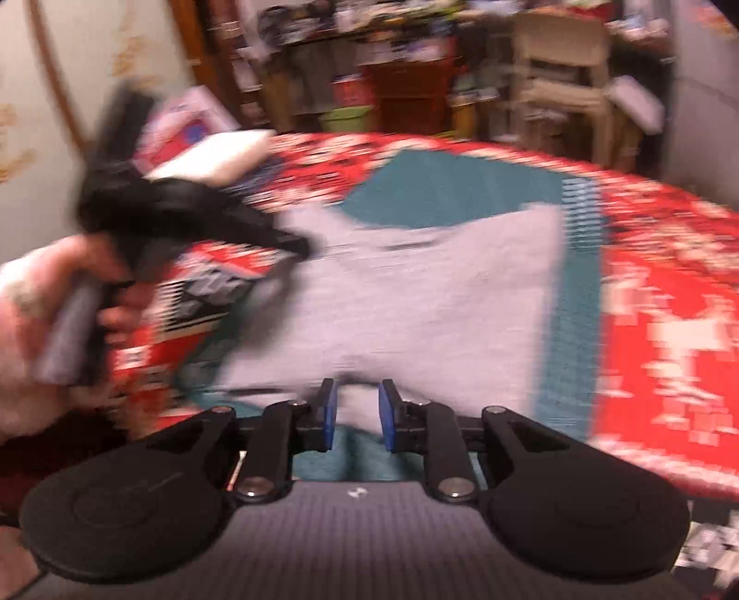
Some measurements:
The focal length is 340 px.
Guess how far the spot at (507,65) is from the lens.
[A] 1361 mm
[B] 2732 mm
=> [A] 1361 mm
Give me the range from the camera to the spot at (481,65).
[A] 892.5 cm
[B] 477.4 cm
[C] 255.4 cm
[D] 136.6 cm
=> [D] 136.6 cm
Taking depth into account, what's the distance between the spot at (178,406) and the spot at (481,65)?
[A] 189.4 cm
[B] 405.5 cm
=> [A] 189.4 cm
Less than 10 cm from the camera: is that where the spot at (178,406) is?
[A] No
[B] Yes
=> [A] No
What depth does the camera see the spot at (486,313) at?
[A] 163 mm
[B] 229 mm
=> [B] 229 mm
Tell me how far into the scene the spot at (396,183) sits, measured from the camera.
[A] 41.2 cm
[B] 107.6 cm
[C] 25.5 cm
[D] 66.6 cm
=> [A] 41.2 cm
